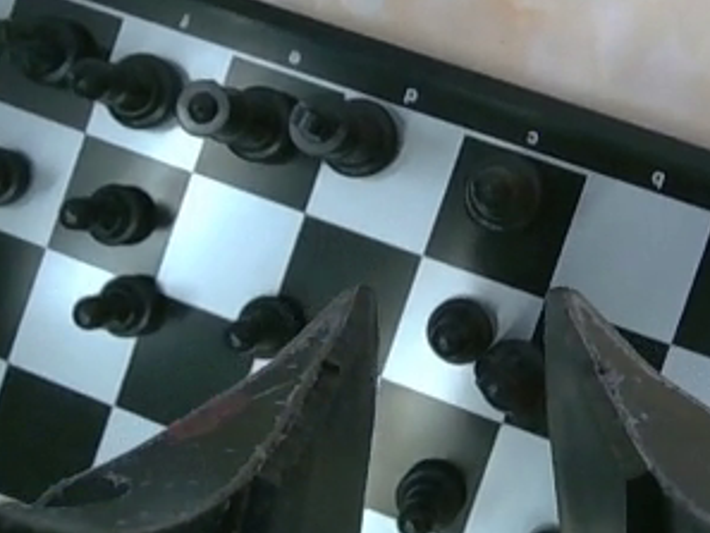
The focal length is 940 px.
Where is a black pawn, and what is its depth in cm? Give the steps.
Pixel: (429, 495)
Edges: (395, 499), (464, 499)
Size in pixels = 464 − 395 = 69 px
Actual size ≈ 1.7 cm
Depth = focal length × actual size / size in pixels = 940 × 1.7 / 69 = 23.2 cm
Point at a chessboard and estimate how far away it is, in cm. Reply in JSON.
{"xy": [94, 173], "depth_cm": 24.2}
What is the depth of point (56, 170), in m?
0.24
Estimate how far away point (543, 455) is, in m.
0.23
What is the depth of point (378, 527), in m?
0.23
